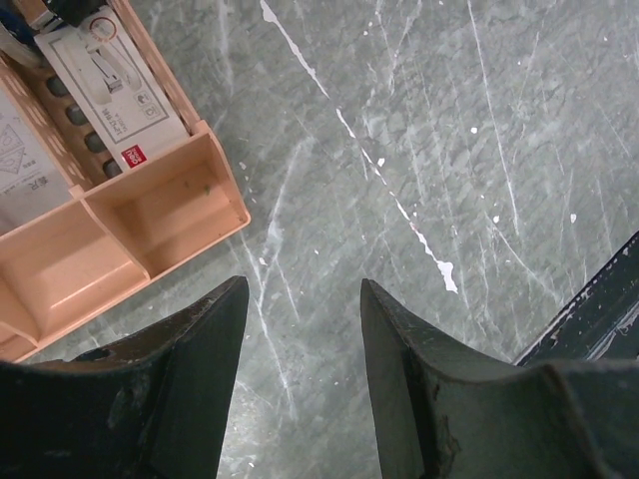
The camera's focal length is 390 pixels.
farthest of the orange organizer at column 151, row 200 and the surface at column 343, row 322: The surface at column 343, row 322.
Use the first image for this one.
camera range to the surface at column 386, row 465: 9cm.
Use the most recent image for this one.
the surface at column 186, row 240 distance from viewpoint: 31cm.
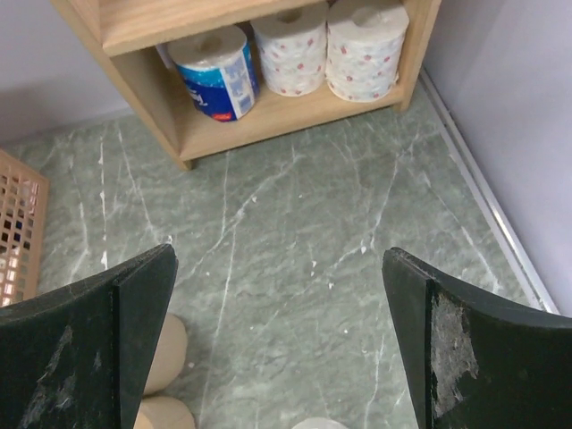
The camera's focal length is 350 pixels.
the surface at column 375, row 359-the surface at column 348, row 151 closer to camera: The surface at column 375, row 359.
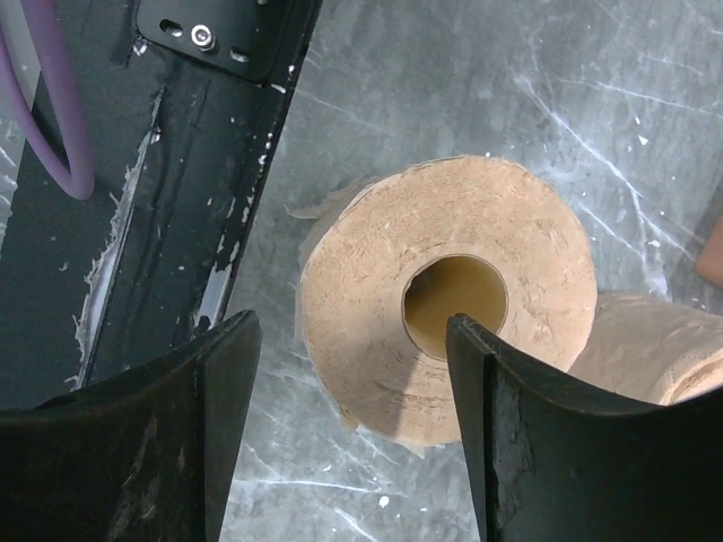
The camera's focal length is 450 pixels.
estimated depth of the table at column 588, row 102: 27cm.
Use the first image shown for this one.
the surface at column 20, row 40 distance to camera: 25cm.
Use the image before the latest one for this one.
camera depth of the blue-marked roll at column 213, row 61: 47cm.
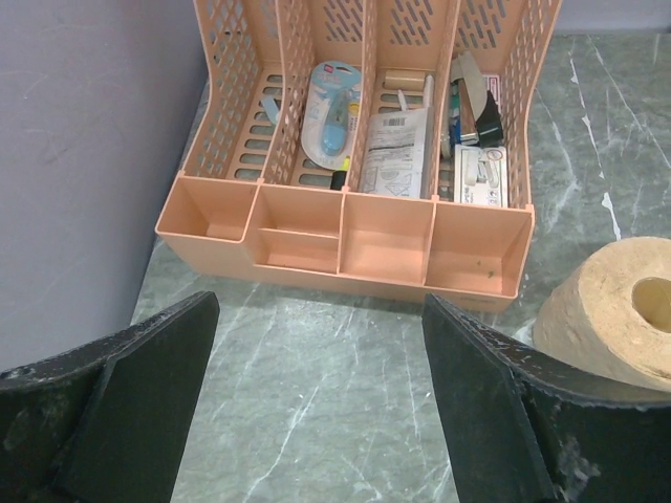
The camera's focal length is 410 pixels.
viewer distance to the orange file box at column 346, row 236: 40cm.
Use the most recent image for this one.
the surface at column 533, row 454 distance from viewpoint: 6cm.
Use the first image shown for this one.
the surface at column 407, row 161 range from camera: 38cm.
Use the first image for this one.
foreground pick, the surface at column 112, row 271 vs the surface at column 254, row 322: The surface at column 112, row 271.
